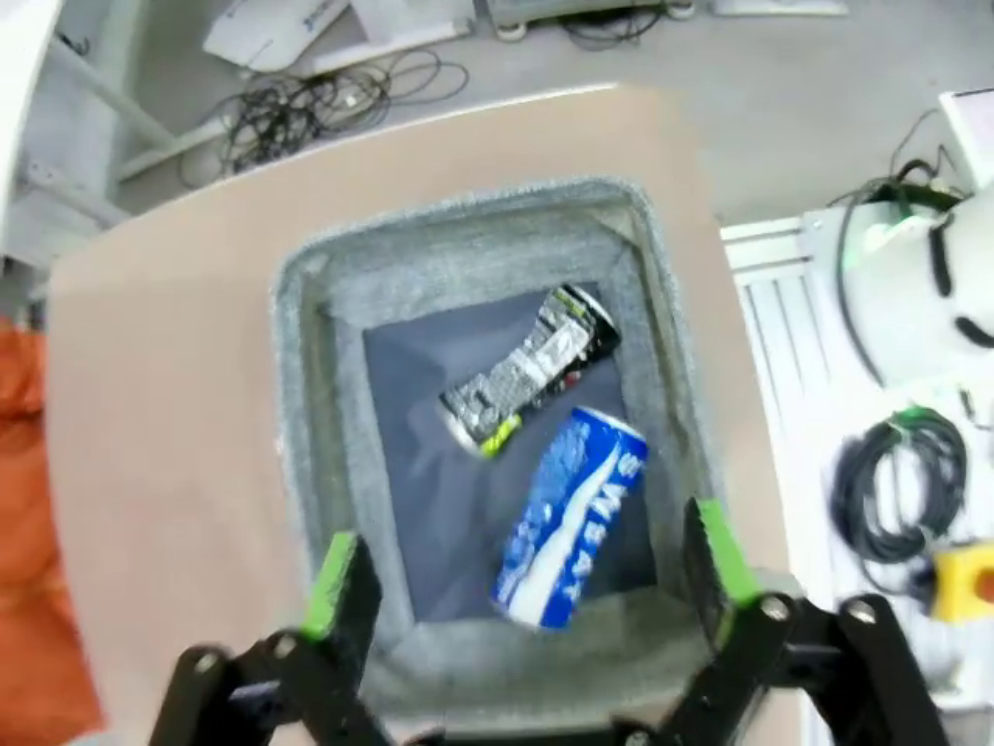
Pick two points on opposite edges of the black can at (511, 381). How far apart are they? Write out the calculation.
True span ≈ 11.2 cm
Endpoints: (452, 435), (600, 303)
Span in the image = sqrt((600 - 452)^2 + (435 - 303)^2) = 198 px
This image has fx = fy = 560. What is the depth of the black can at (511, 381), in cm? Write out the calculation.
Depth = focal length * true span / span in the image = 560 * 11.2 / 198 = 31.7 cm
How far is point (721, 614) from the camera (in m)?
0.101
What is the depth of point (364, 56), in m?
1.405
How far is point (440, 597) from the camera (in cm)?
34.8
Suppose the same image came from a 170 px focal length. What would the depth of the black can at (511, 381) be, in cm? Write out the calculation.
Depth = focal length * true span / span in the image = 170 * 11.2 / 198 = 9.6 cm
